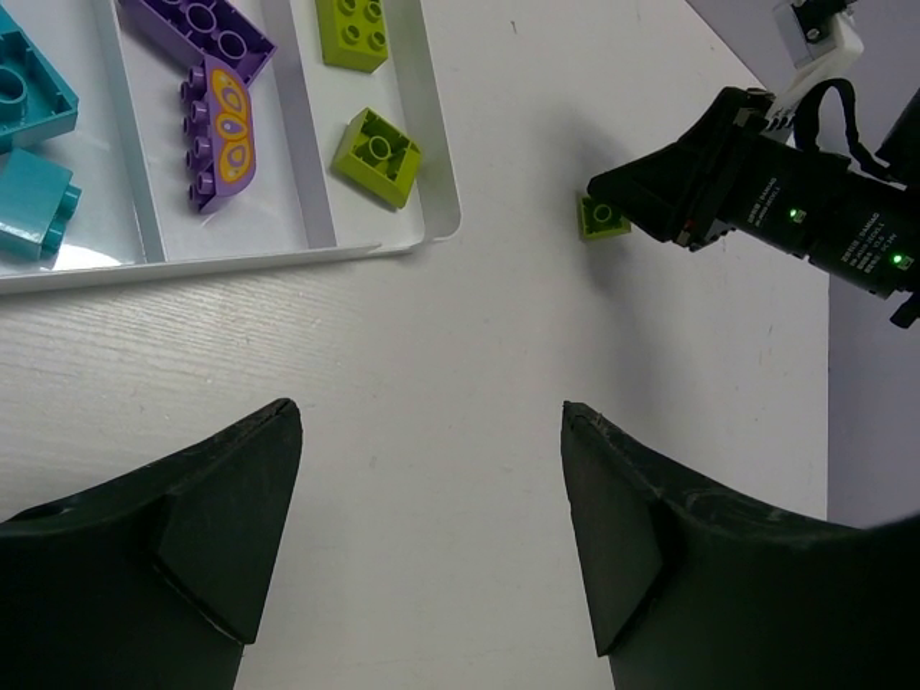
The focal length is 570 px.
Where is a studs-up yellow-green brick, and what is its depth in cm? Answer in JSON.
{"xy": [352, 28], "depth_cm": 30.5}
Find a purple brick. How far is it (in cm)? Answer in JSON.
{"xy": [216, 94], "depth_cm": 24.7}
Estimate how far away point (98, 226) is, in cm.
24.3
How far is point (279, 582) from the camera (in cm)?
28.4
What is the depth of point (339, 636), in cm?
30.2
